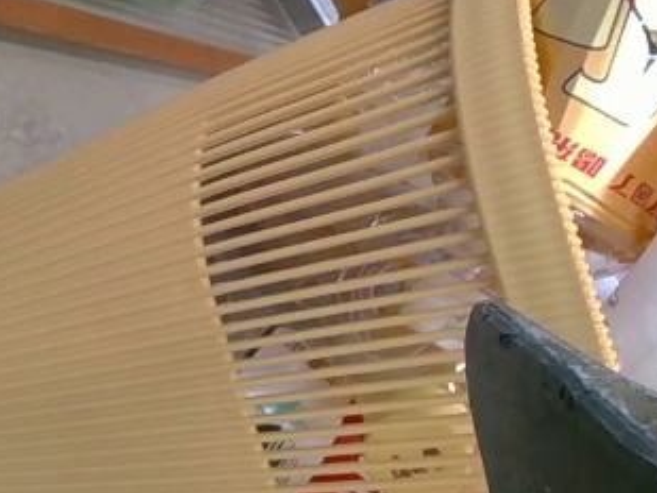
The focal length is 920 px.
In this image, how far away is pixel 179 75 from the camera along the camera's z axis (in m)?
0.628

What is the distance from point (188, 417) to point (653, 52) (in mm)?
163

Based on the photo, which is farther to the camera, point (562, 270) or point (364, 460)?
point (364, 460)

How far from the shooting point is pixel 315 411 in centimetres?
25.5

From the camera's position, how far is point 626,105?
0.702ft

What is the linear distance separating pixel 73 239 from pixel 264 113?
0.258 feet

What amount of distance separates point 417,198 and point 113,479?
0.144m

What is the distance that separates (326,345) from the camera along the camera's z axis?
0.251 meters

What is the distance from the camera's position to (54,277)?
0.293 m

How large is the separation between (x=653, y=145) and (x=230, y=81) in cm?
13.1

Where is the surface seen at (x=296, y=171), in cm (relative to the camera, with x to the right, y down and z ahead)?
(-0.9, -2.1, 25.2)

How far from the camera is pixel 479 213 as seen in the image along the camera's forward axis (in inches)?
8.51

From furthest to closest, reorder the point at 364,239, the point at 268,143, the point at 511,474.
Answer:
the point at 268,143
the point at 364,239
the point at 511,474

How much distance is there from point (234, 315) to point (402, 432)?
56mm

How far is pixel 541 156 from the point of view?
0.206 metres

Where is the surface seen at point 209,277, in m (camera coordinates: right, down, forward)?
(-0.035, 0.009, 0.262)

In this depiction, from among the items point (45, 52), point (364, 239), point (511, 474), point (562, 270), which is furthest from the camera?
point (45, 52)

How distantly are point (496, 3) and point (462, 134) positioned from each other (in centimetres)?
3.5

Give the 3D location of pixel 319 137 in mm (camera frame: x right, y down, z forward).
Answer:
(-3, -30, 246)

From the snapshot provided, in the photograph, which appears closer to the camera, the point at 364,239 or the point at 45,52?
the point at 364,239

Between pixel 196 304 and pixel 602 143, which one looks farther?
pixel 196 304

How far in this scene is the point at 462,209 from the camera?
22.1 centimetres

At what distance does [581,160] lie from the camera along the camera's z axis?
0.215 metres
